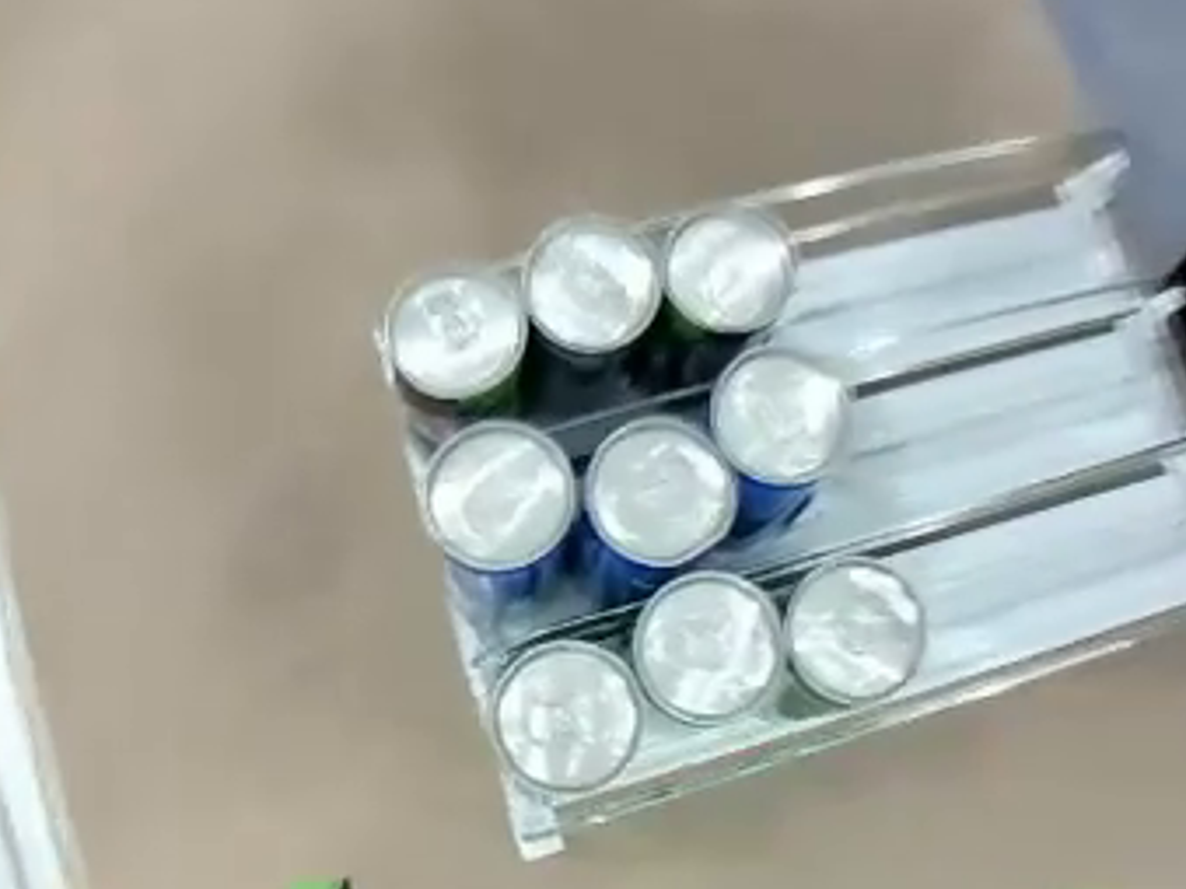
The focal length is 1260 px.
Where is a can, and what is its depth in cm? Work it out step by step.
Pixel: (631, 498)
Opposite edges: (583, 548), (714, 454)
Size in pixels = √((714 - 583)² + (548 - 454)²) = 161 px
True size ≈ 5.5 cm
Depth = focal length · true size / size in pixels = 1260 · 5.5 / 161 = 43.0 cm
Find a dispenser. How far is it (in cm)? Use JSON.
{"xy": [1047, 365], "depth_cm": 60.3}
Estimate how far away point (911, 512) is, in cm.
58.1
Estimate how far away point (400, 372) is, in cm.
44.2
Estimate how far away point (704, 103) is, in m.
0.61
